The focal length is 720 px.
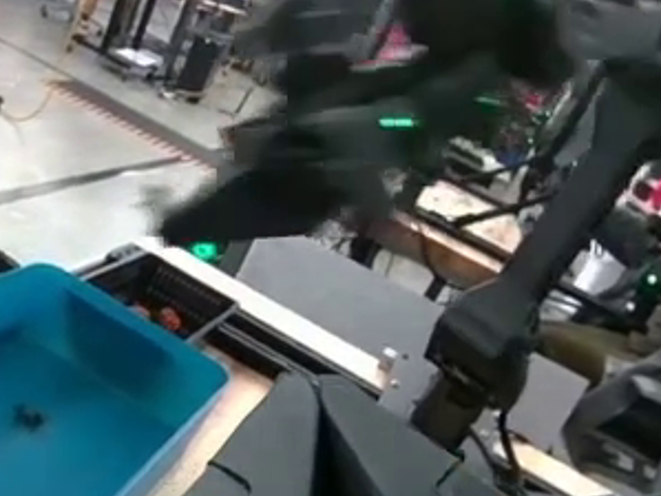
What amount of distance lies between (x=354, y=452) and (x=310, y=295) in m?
1.588

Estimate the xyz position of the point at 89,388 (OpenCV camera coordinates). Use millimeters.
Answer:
(-192, 112, 548)

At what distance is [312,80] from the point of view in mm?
366

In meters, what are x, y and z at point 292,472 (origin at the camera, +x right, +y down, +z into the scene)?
(-0.004, 0.022, 0.070)

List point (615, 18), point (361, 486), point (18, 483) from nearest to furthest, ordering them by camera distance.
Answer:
1. point (361, 486)
2. point (18, 483)
3. point (615, 18)

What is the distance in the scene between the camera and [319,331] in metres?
0.840

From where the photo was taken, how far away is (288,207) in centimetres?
36.8

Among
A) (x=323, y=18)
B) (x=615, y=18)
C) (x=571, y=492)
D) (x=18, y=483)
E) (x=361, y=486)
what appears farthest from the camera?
(x=571, y=492)

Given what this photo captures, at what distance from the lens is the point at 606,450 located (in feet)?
6.258

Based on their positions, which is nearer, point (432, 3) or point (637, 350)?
point (432, 3)

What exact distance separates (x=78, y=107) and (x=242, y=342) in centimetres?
426.0

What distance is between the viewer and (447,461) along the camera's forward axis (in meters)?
0.075

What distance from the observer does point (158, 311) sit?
706 mm

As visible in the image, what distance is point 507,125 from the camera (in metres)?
0.426

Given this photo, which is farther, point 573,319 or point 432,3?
point 573,319

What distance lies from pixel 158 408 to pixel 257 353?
16.8 cm

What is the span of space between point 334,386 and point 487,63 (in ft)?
1.075

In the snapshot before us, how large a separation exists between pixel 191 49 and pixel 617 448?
4.720m

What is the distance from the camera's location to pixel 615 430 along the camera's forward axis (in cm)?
190.1

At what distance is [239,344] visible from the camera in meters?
0.708

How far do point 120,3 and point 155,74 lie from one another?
0.621 meters

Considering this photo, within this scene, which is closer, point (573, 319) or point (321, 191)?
point (321, 191)

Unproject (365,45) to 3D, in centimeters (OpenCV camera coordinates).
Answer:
(1.7, -10.2, 37.1)
